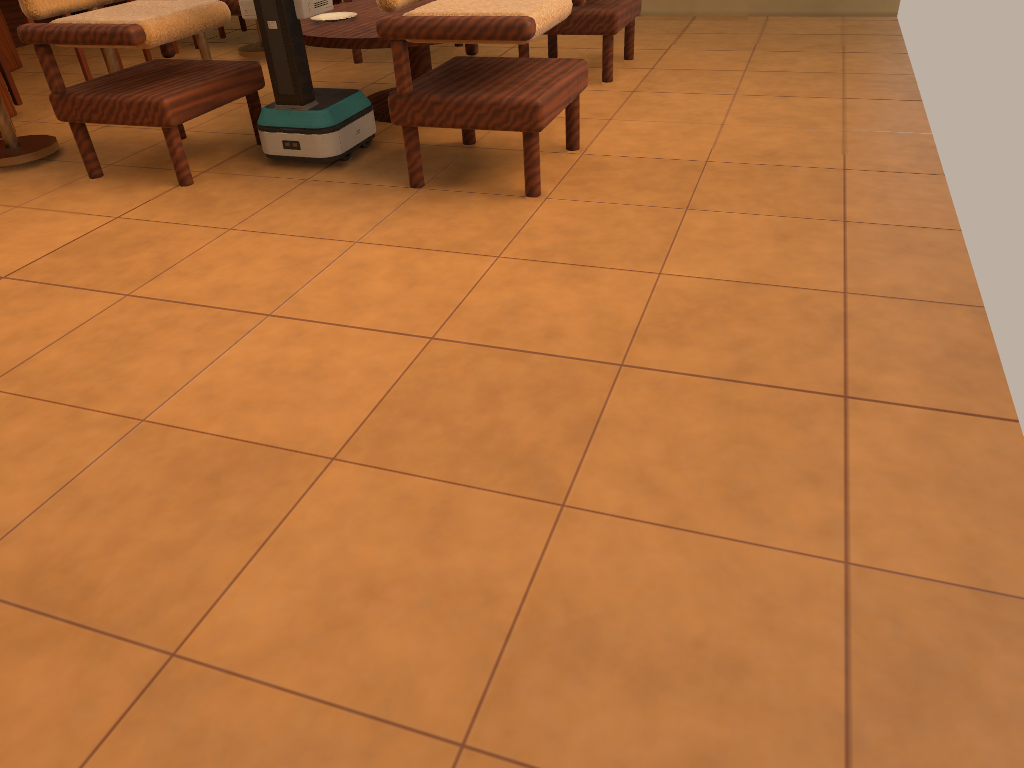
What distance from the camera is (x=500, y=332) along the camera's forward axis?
239.0 centimetres

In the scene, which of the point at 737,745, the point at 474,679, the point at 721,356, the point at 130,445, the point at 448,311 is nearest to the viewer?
the point at 737,745

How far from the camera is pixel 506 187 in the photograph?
11.280 ft

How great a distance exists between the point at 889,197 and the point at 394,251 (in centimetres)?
200.8

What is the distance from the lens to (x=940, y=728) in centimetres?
126.1

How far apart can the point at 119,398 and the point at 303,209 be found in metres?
1.420

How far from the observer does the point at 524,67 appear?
352.3 centimetres

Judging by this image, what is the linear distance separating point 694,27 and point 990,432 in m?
5.320

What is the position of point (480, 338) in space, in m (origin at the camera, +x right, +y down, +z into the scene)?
(-0.097, -0.141, 2.366)

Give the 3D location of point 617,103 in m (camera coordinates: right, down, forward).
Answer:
(0.618, -1.643, 4.484)

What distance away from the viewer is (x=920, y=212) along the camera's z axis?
2973mm

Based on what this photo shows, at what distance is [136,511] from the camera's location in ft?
5.903

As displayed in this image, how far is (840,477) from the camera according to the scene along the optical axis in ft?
5.800

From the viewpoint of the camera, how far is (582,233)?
2.978m

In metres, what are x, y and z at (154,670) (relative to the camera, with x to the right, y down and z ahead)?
(-0.670, 0.537, 1.435)

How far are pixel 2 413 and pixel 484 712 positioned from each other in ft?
5.569

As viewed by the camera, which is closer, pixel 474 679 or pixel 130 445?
pixel 474 679

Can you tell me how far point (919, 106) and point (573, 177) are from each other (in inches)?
82.01

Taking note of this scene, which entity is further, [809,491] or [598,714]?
[809,491]

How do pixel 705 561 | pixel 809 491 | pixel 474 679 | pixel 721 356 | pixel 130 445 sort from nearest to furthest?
pixel 474 679 < pixel 705 561 < pixel 809 491 < pixel 130 445 < pixel 721 356

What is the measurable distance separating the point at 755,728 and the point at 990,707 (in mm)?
399

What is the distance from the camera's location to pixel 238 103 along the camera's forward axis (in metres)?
4.962

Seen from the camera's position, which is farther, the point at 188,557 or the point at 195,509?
the point at 195,509
